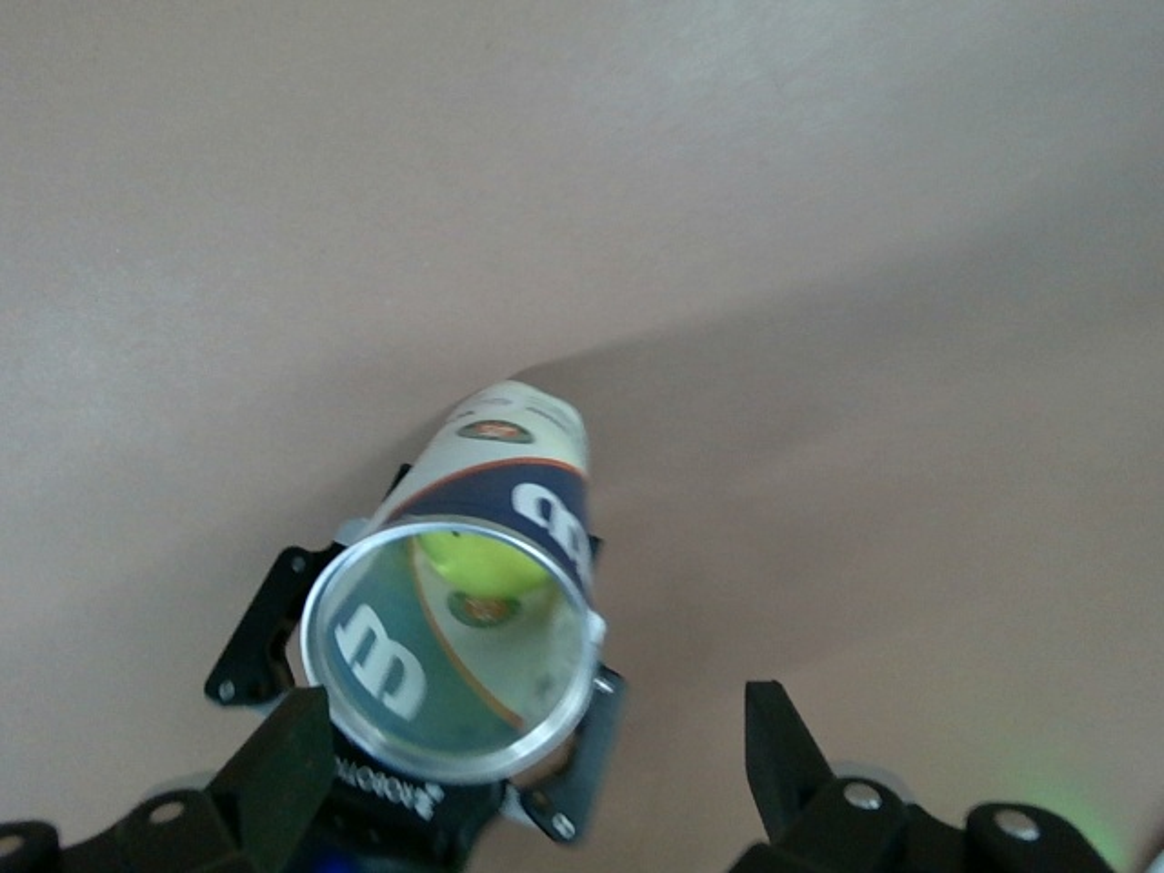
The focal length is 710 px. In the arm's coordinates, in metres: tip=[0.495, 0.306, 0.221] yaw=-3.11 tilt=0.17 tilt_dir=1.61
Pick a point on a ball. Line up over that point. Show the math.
Ball: pixel (477, 559)
Going straight down, the gripper lands at: (560, 436)
Offset right in the picture ≈ -0.025 m
Offset up in the picture ≈ -0.002 m
Picture right, in the arm's axes = (cos(yaw), sin(yaw)) = (cos(-3.11), sin(-3.11)) = (-1.000, -0.032)
Picture up, in the arm's axes = (-sin(yaw), cos(yaw)) = (0.032, -1.000)
Move = offset right * picture right + offset up * picture up = -0.025 * (-1.000, -0.032) + (-0.002) * (0.032, -1.000) = (0.025, 0.003) m
New position = tip + move = (0.495, 0.306) + (0.025, 0.003) = (0.520, 0.309) m
Length of the move = sqrt(0.025^2 + 0.003^2) = 0.025 m
Lined up to begin with (within 0.02 m)? 0.025 >= 0.02, so no
